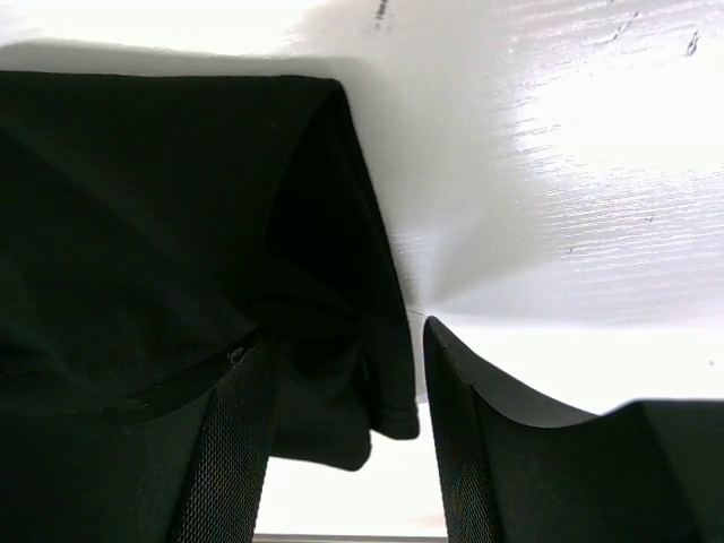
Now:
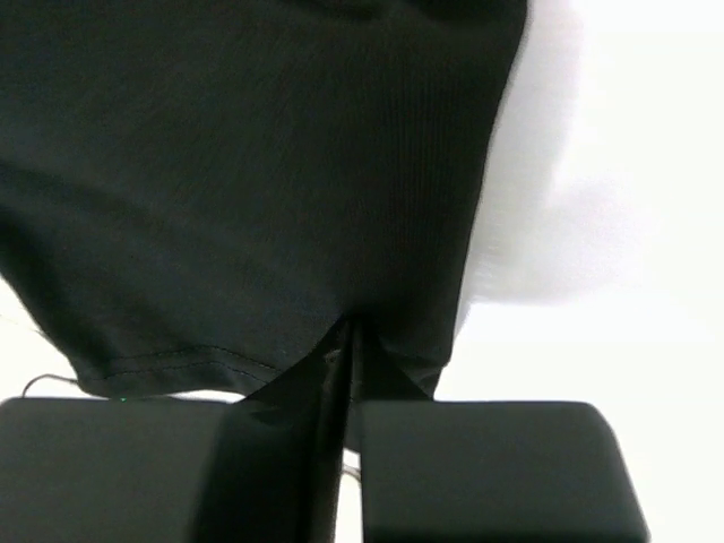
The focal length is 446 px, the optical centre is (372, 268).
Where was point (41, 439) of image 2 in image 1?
on the gripper
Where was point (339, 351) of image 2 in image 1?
on the gripper
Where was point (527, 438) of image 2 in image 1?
on the gripper
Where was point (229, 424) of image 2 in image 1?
on the gripper
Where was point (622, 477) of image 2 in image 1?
on the gripper
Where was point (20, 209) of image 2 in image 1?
out of view
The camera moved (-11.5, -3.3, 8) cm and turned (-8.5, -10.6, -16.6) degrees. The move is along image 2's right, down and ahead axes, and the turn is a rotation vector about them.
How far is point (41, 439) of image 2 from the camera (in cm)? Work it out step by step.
Match in image 1: it moves with the camera, so can't triangulate
Depth by eye ~ 3.2 cm
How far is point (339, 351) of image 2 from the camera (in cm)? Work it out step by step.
Match in image 1: it moves with the camera, so can't triangulate
Depth by eye ~ 11.0 cm
